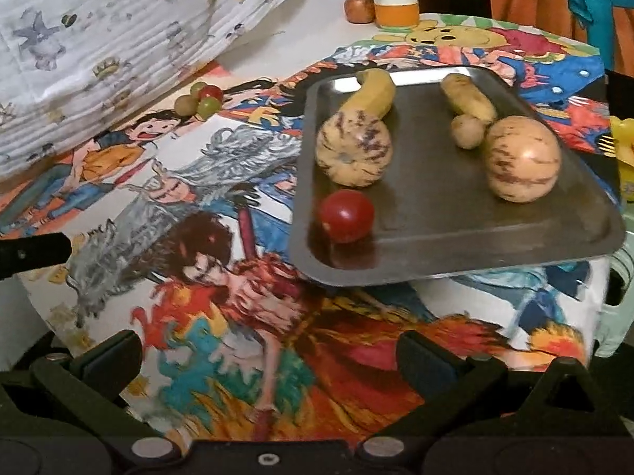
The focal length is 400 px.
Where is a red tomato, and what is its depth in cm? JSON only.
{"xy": [346, 214], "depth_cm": 20.7}
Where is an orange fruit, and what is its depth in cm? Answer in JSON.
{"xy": [359, 8], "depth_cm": 61.6}
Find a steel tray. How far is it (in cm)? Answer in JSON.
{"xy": [501, 223], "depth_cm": 20.2}
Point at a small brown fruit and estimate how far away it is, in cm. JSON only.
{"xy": [467, 131], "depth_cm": 25.5}
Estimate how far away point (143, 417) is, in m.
0.163
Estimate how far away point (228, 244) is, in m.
0.231
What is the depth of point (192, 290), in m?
0.208
